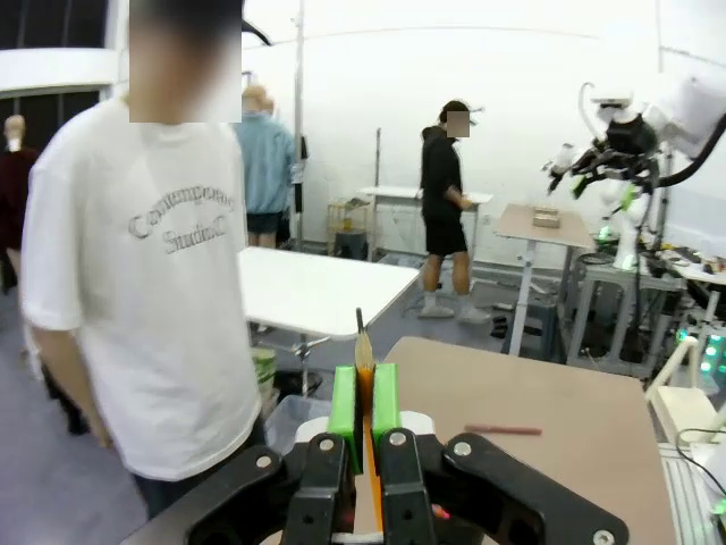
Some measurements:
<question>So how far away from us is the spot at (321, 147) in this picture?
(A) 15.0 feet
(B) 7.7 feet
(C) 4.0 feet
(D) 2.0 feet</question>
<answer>A</answer>
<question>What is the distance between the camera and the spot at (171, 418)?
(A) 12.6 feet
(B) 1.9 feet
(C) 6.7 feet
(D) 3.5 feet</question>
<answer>B</answer>
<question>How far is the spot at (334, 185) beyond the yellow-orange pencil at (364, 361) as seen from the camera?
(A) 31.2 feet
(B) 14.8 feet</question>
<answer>B</answer>
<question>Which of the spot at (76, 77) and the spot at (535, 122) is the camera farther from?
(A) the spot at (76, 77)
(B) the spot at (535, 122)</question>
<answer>A</answer>
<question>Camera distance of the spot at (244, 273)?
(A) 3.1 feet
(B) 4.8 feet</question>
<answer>B</answer>
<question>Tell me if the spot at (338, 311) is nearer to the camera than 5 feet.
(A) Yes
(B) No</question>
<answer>A</answer>
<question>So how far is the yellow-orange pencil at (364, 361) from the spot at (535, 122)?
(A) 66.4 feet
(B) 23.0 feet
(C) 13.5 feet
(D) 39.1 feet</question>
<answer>C</answer>
